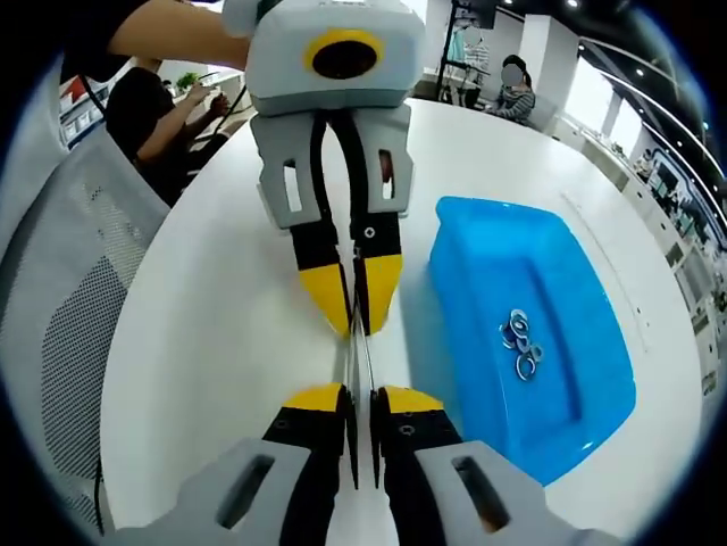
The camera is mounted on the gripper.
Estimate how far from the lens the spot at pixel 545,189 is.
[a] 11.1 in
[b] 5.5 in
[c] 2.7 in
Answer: [a] 11.1 in
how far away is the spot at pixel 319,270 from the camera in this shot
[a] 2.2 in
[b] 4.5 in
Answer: [b] 4.5 in
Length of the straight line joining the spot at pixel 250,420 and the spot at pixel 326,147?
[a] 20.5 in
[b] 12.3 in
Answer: [b] 12.3 in
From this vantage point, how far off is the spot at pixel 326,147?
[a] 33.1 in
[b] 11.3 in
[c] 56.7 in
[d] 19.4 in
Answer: [b] 11.3 in
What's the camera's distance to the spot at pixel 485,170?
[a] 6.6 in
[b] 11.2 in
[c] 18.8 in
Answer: [b] 11.2 in
